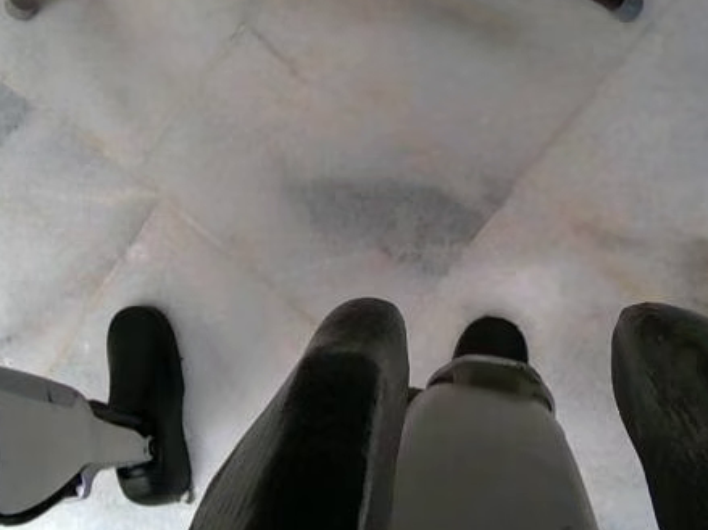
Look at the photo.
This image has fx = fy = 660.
What's the as-the-crow-flies distance from the pale marble floor tiles near 381,123 to the spot at pixel 134,476? Answer: 40.9 centimeters
What depth does the camera see the spot at pixel 186,145 at? Answer: 67.7 centimeters
Distance of the pale marble floor tiles near 381,123 from the lens? Answer: 63.9 centimeters
Could you estimate how far the spot at pixel 405,42 is from the camera? Answer: 63.7 centimeters
